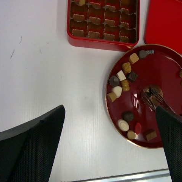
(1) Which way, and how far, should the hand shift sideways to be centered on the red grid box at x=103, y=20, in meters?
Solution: left by 0.021 m
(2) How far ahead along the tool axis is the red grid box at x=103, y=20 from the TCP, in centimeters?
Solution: 34.0 cm
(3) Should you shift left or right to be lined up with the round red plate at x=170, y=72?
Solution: right
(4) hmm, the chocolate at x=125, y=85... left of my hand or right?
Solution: right
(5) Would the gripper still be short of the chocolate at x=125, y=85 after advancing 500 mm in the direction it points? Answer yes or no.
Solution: no
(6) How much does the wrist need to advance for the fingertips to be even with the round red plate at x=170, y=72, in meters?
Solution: 0.266 m
